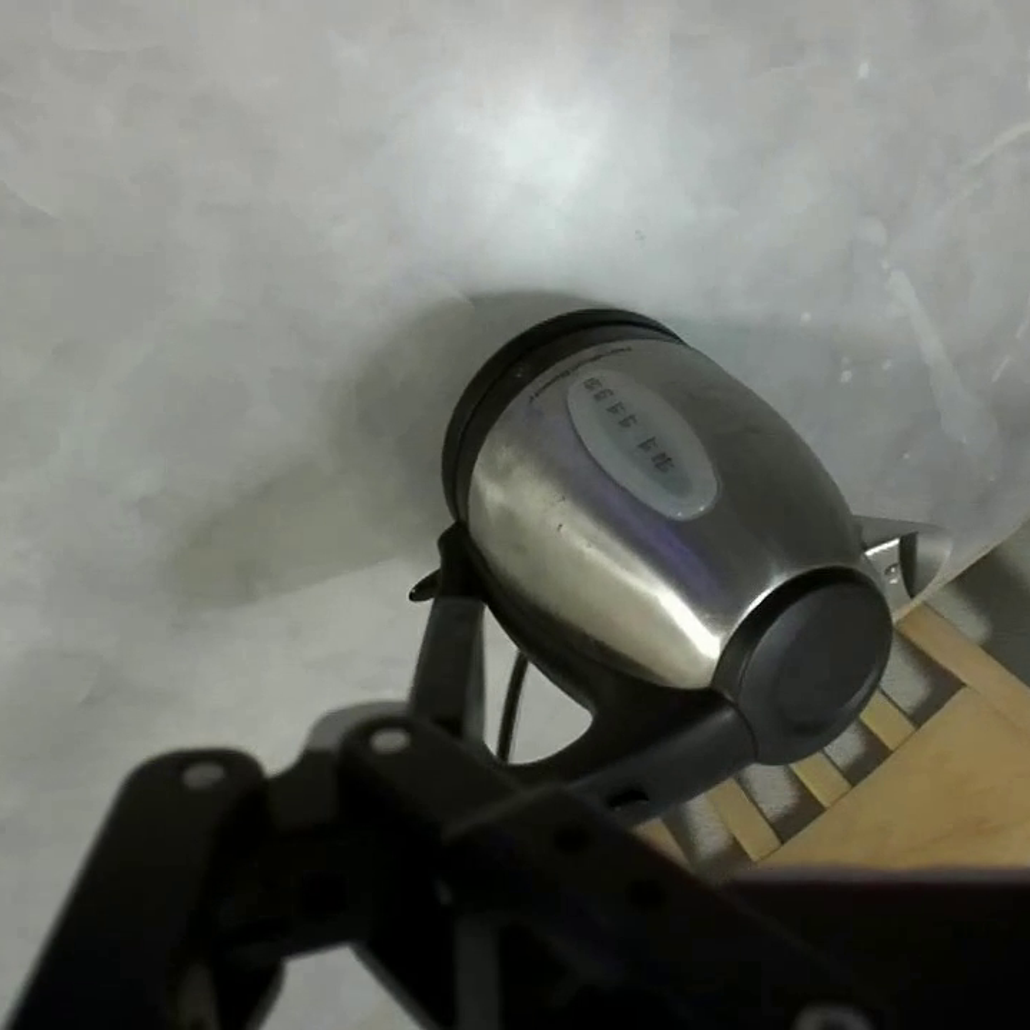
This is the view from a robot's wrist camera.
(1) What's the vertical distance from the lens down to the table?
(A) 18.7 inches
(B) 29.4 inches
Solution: (A)
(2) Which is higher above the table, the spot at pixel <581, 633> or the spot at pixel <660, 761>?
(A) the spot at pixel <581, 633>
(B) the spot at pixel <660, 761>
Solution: (B)
